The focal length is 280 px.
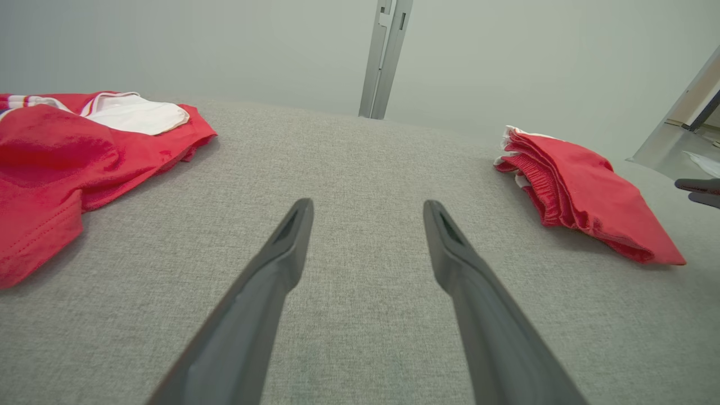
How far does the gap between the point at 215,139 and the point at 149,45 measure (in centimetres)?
54.3

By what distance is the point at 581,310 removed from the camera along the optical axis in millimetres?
204

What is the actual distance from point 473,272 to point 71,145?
29.2 cm

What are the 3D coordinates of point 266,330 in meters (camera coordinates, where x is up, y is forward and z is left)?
(-0.034, 0.067, 0.023)

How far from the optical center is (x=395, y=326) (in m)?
0.172

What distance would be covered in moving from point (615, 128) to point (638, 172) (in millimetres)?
553

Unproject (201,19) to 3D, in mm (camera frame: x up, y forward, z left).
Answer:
(386, 597, 359)

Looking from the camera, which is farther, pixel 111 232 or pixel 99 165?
pixel 99 165

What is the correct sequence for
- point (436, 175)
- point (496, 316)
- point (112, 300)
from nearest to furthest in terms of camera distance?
1. point (496, 316)
2. point (112, 300)
3. point (436, 175)

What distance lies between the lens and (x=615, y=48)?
72.3cm

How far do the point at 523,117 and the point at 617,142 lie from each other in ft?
1.339

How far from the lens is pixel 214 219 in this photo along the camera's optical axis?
0.687 feet

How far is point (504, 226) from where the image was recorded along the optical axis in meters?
0.259

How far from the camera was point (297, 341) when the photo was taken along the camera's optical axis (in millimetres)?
157

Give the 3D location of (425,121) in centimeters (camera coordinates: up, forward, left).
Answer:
(20.6, 80.0, -18.8)

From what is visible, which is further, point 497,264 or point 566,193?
point 566,193

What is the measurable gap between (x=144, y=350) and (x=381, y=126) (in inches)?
14.27

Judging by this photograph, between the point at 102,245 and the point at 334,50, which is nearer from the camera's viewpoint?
the point at 102,245

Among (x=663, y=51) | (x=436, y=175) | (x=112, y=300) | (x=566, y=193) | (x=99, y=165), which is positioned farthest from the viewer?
(x=663, y=51)

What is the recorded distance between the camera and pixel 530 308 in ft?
0.649

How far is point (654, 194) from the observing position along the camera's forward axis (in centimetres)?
40.6

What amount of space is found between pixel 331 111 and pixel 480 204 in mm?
566

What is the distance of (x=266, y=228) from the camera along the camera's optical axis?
21.2cm
